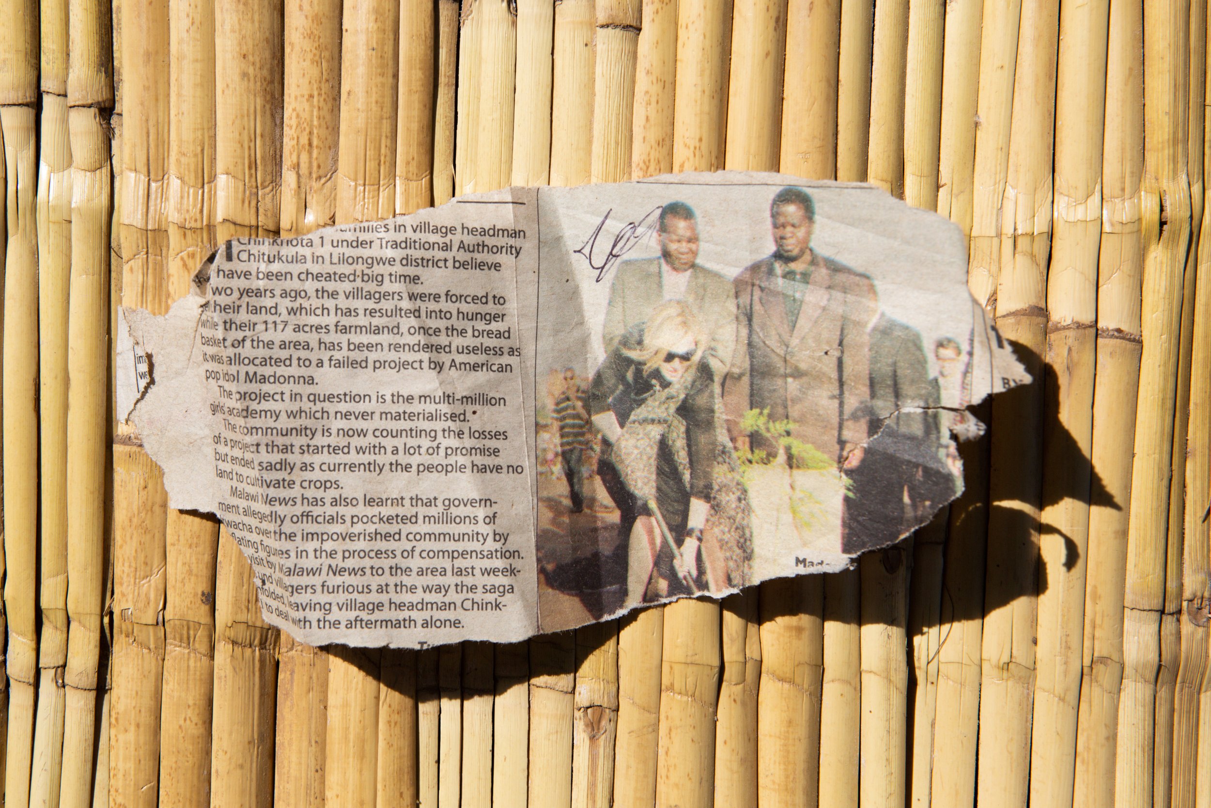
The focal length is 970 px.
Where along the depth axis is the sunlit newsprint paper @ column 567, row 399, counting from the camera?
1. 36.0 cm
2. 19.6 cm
2

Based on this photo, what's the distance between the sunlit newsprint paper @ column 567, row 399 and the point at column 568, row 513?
2.3 cm

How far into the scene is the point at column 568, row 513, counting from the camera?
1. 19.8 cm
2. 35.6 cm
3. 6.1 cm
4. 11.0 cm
1

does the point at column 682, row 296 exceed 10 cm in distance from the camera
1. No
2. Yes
2

